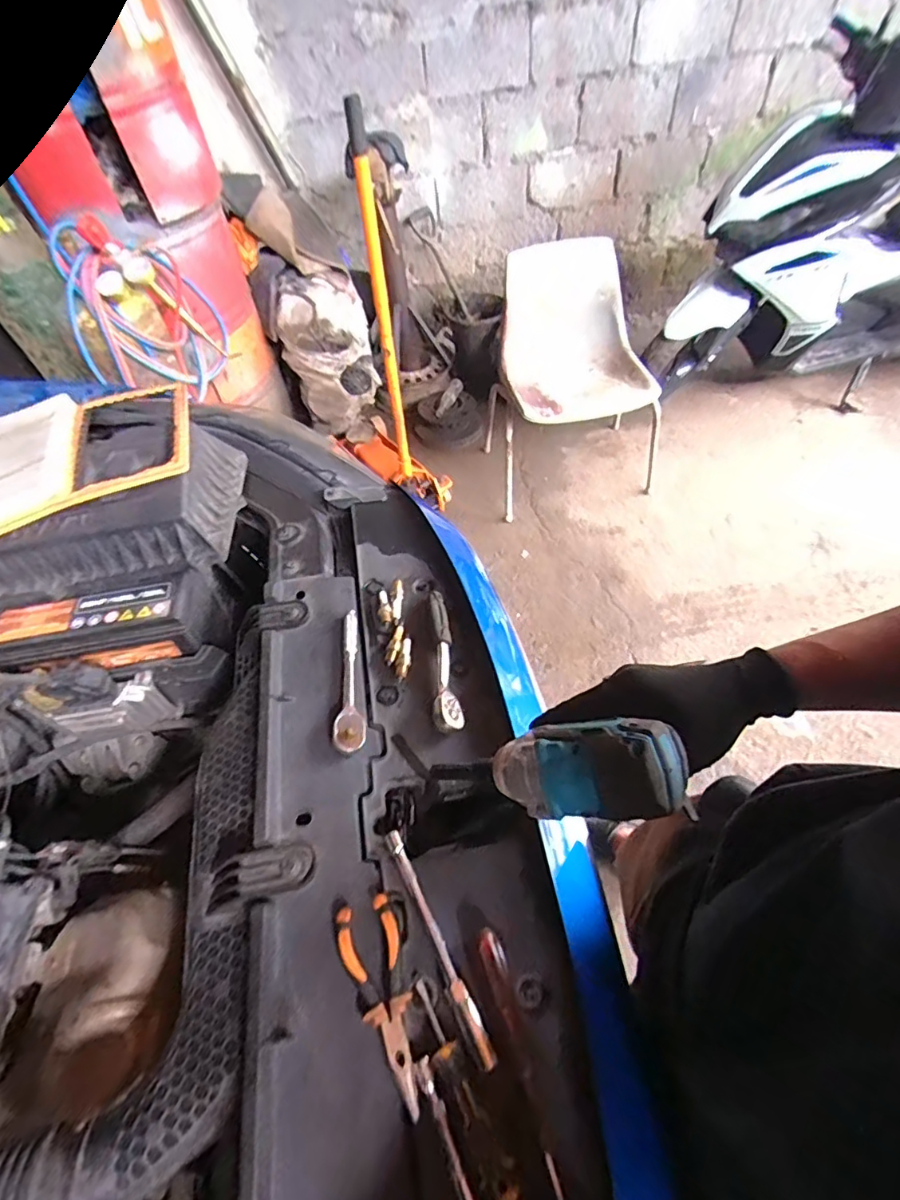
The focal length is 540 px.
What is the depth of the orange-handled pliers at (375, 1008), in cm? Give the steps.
Opposite edges: (375, 896), (414, 1123)
Real size parallel to the image plane ~ 19.7 cm
Apparent size = sqrt((414 - 375)**2 + (1123 - 896)**2) = 230 px
Distance = focal length * real size / apparent size = 540 * 19.7 / 230 = 46.3 cm
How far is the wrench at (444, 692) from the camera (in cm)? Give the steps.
Opposite edges: (429, 595), (451, 732)
Real size parallel to the image plane ~ 17.3 cm
Apparent size = sqrt((451 - 429)**2 + (732 - 595)**2) = 139 px
Distance = focal length * real size / apparent size = 540 * 17.3 / 139 = 67.2 cm
